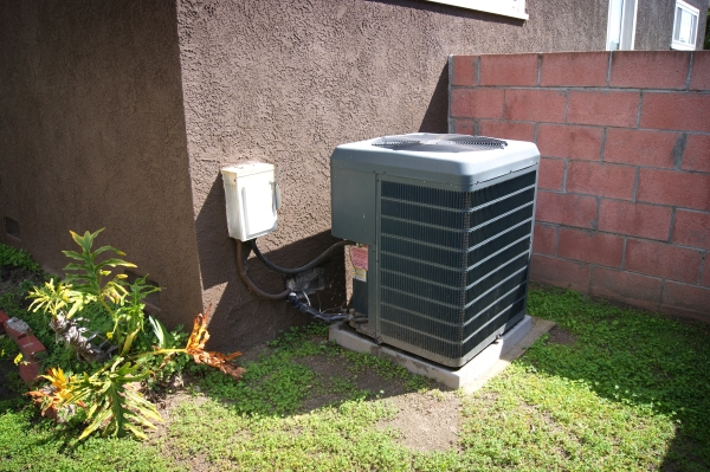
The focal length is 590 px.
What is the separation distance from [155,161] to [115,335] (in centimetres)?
97

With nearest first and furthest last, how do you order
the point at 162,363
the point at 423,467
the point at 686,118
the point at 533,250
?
the point at 423,467 → the point at 162,363 → the point at 686,118 → the point at 533,250

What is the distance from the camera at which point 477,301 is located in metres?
3.07

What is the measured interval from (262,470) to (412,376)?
100 centimetres

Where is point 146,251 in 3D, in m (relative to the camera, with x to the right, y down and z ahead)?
(-1.25, 0.09, 3.55)

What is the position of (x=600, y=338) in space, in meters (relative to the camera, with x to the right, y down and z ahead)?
(1.49, 0.62, 3.60)

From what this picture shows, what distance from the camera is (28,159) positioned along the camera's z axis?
14.9 ft

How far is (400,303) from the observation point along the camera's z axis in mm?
3178

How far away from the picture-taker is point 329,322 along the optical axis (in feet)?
12.2

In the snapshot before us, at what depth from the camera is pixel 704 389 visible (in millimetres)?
3025

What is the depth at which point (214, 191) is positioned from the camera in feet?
10.3

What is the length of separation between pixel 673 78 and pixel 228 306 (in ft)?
9.76

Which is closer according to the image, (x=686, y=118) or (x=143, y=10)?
(x=143, y=10)

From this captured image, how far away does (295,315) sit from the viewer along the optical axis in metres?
3.72

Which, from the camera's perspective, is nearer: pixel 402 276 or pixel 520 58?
pixel 402 276

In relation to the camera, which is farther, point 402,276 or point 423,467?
point 402,276

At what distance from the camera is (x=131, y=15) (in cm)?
313

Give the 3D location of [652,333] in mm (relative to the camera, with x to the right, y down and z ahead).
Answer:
(1839, 599, 3666)

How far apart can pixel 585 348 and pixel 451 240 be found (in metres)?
1.25

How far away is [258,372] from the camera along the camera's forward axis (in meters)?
3.25

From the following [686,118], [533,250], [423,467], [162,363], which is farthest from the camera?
[533,250]

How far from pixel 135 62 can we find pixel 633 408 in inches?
122

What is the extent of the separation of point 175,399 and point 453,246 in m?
1.61
